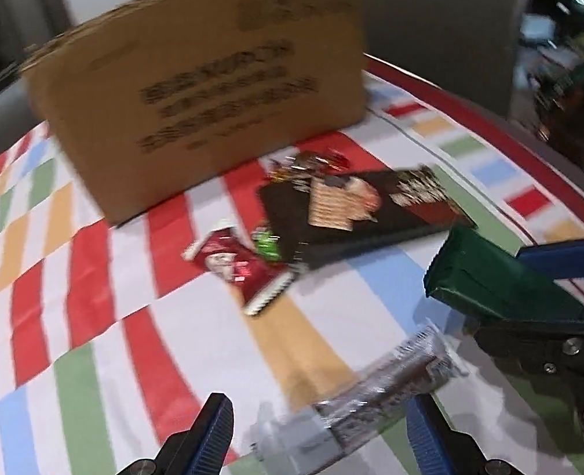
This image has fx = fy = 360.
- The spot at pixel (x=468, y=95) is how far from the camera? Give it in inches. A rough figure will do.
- It's 25 in away.
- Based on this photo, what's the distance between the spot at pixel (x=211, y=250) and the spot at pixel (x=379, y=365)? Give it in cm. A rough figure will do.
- Around 11 cm, point to point.
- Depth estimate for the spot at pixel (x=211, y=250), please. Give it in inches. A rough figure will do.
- The depth is 8 in.
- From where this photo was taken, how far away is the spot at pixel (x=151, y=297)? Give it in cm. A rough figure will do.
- 21 cm from the camera.
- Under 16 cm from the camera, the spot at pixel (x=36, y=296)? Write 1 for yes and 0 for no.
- 0
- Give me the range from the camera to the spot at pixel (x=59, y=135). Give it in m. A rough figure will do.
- Somewhere near 0.19 m.
